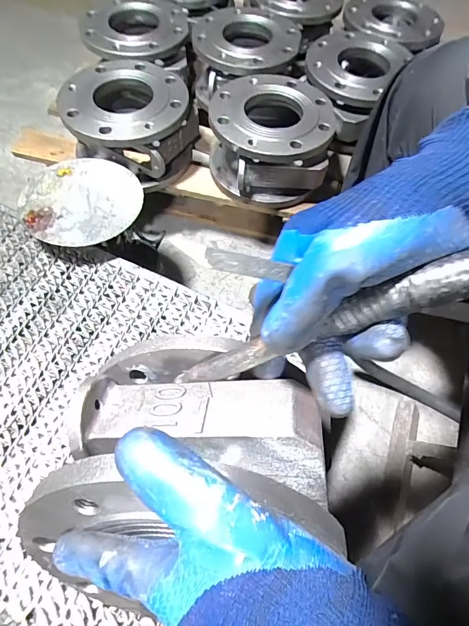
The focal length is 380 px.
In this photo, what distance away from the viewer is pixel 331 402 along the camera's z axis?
204 millimetres

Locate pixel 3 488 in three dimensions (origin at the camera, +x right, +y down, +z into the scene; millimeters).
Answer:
(-240, 183, 399)

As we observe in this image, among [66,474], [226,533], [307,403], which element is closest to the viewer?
[226,533]

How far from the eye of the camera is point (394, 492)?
58.0cm

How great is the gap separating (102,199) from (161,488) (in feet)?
1.512

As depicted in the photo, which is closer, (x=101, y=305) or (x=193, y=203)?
(x=101, y=305)

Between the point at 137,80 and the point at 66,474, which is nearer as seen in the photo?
the point at 66,474

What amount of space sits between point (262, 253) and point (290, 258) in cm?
61.4

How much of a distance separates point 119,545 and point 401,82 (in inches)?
17.60

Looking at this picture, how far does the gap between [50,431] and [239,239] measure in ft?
1.768

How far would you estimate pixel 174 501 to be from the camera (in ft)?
0.546

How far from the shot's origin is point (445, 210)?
0.164m

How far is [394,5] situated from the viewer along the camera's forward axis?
0.897 meters

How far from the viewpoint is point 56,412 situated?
1.440ft

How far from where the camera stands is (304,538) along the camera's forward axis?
0.563 ft

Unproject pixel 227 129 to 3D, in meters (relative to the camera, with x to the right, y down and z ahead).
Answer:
(-0.012, -0.293, 0.614)

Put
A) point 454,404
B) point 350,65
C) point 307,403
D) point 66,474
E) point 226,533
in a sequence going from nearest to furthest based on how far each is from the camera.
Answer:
point 226,533, point 66,474, point 307,403, point 454,404, point 350,65

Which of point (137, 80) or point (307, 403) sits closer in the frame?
point (307, 403)

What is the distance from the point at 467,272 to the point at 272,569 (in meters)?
0.152

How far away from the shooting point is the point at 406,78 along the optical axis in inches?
14.63

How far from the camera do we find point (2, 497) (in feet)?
1.297

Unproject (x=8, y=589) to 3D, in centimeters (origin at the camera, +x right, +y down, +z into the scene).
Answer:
(-20.8, 25.5, 35.3)
